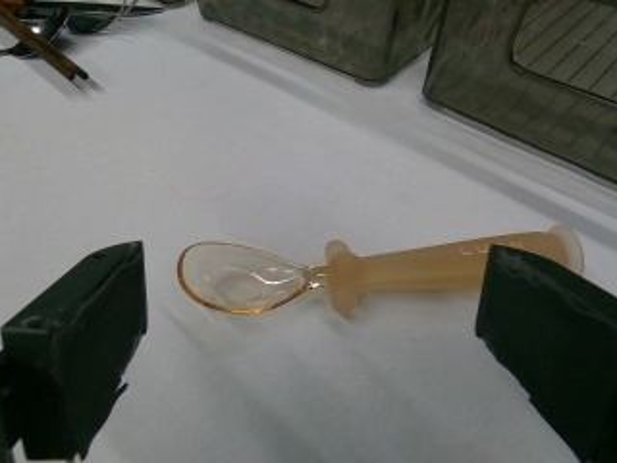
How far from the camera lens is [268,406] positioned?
0.403ft

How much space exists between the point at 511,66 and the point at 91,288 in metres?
0.176

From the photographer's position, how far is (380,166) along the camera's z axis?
18.6 centimetres

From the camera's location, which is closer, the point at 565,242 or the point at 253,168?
the point at 565,242

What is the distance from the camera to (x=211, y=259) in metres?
0.155

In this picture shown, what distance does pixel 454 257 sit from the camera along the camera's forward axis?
14.2 cm

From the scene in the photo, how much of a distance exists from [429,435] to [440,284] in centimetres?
4.6

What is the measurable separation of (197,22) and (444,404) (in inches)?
10.71

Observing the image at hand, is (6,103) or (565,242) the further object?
(6,103)

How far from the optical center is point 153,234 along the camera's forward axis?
16.4cm

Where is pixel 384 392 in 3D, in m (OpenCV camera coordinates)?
(0.022, 0.047, 0.126)

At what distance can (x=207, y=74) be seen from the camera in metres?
0.237

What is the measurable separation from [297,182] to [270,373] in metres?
0.083

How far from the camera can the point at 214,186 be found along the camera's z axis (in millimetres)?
180

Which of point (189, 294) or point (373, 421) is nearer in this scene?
point (373, 421)

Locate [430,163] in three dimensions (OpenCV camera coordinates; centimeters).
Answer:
(5.2, -3.0, 18.7)

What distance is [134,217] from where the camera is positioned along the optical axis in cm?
17.0
